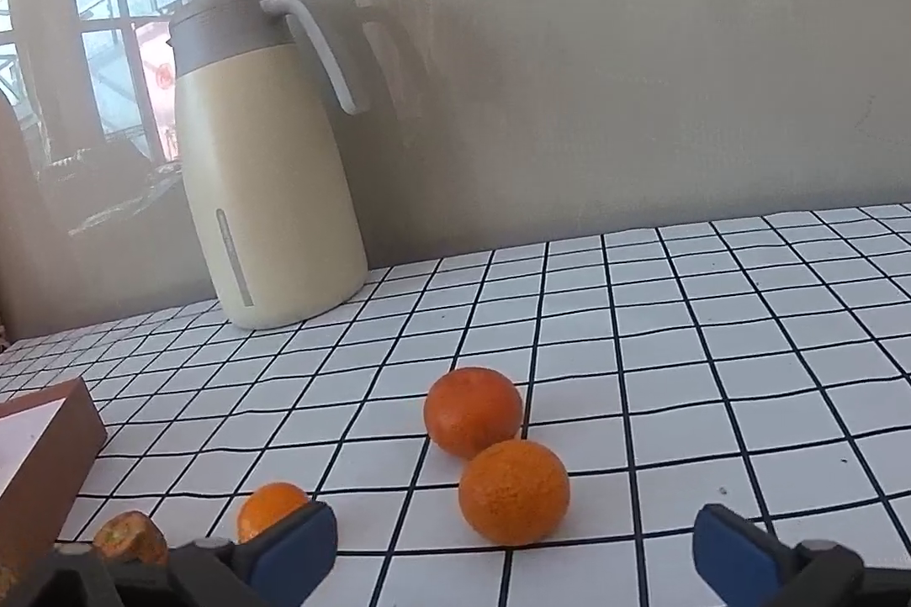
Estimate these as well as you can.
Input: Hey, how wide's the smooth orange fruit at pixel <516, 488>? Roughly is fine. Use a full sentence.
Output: The smooth orange fruit at pixel <516, 488> is approximately 4 cm in width.
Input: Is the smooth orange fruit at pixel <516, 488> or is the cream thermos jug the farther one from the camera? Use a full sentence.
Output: In this photo, of the smooth orange fruit at pixel <516, 488> and the cream thermos jug, the more distant one is the cream thermos jug.
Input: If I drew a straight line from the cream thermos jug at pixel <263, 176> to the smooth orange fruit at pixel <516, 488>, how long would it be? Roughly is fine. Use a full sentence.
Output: The segment joining the cream thermos jug at pixel <263, 176> and the smooth orange fruit at pixel <516, 488> has a length of 34 cm.
